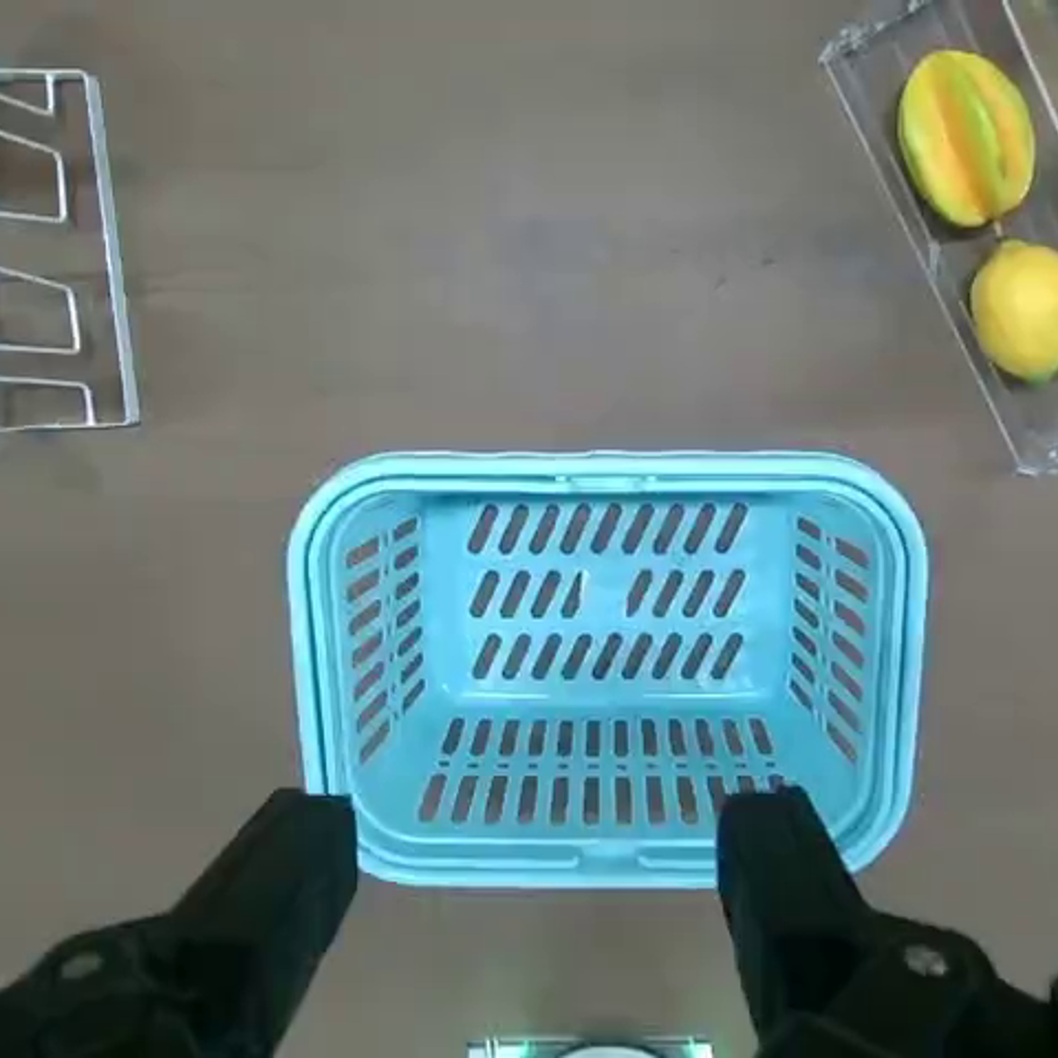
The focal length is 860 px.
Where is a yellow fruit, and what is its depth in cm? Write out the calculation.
Position in the image: (966, 120)
Endpoints: (927, 58), (1004, 212)
Size in pixels = √((1004 − 927)² + (212 − 58)²) = 172 px
True size ≈ 10.1 cm
Depth = focal length × true size ÷ size in pixels = 860 × 10.1 ÷ 172 = 50.5 cm
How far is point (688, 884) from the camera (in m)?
0.458
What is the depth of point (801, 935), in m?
0.098
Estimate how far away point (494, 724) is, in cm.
60.5
